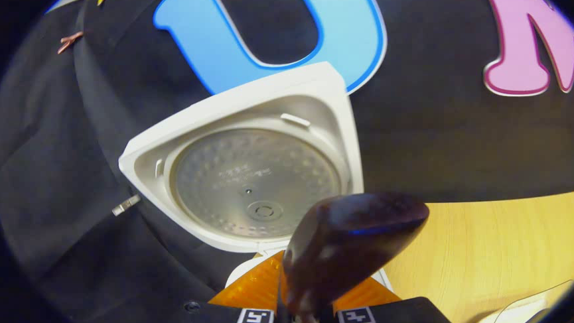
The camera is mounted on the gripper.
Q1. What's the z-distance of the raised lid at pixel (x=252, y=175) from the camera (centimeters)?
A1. approximately 19.0 cm

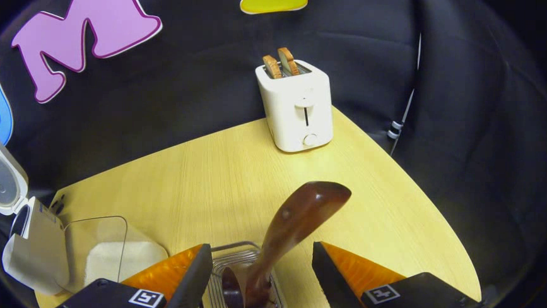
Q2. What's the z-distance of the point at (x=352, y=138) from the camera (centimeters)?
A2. approximately 43.3 cm

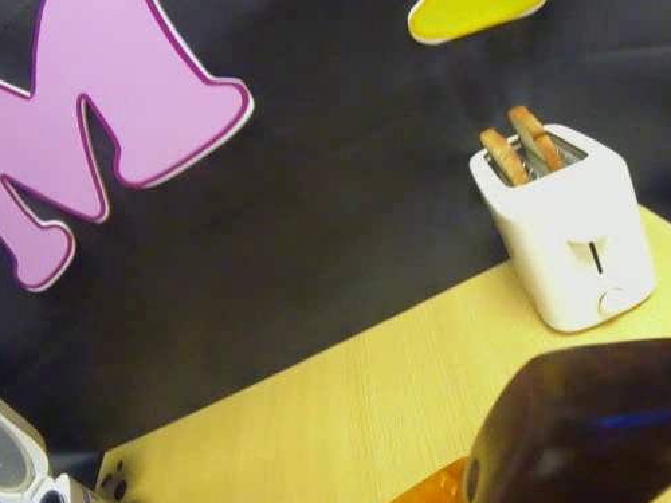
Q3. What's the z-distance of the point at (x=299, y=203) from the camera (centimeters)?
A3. approximately 46.7 cm

